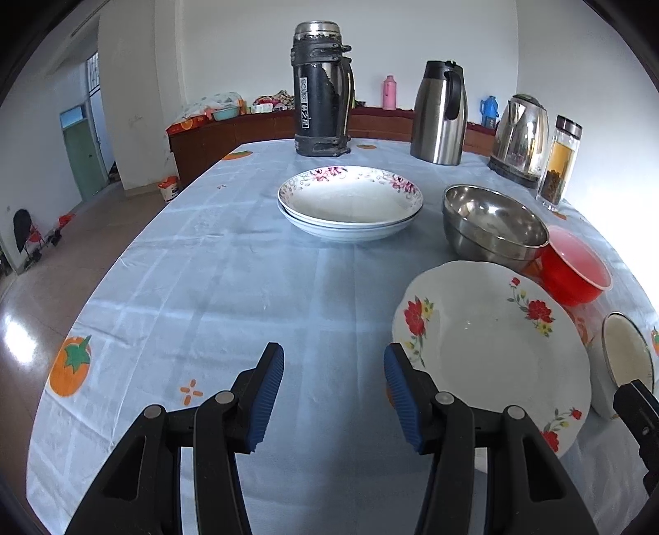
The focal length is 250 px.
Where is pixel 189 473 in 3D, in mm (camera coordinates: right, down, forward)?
(-90, 120, 107)

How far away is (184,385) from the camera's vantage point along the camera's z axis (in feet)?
0.500

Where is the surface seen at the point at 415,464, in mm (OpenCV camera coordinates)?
(50, 107, 116)

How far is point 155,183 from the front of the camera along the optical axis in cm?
264.6

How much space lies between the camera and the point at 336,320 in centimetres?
19.7

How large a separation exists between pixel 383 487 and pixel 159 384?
0.172m

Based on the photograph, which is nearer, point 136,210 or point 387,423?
point 387,423

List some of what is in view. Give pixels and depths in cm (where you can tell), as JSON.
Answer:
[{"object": "black thermos", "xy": [321, 91], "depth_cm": 41.0}, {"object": "steel bowl", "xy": [494, 226], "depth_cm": 24.1}, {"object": "glass tea bottle", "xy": [560, 163]}, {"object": "blue tablecloth", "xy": [206, 280], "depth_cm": 23.2}, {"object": "steel carafe", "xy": [439, 115], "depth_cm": 42.7}, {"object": "red bowl", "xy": [575, 268]}]

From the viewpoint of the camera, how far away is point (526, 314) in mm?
175

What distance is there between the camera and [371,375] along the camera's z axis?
16.3 centimetres

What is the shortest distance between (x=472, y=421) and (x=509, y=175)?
0.663 m

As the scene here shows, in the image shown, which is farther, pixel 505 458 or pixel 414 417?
pixel 414 417

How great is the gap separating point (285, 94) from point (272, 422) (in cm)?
269.6

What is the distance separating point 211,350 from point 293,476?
112mm

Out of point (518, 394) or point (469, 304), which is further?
point (469, 304)

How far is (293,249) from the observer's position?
26.3 cm

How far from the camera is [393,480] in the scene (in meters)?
0.110

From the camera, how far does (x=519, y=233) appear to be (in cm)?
22.7
